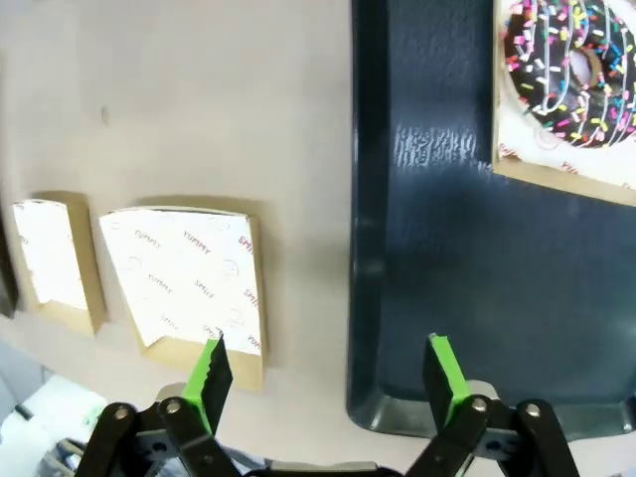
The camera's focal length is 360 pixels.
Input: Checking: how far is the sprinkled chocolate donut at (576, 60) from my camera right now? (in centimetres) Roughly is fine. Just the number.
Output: 13
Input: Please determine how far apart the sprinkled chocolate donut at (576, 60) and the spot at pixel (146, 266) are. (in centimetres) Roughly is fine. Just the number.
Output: 33
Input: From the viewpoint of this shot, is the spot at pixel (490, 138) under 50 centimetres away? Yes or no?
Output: Yes
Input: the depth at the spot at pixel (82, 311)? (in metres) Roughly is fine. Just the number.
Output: 0.35
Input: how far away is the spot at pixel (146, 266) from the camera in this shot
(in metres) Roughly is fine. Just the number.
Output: 0.28
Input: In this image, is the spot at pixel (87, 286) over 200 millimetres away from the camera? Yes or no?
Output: Yes
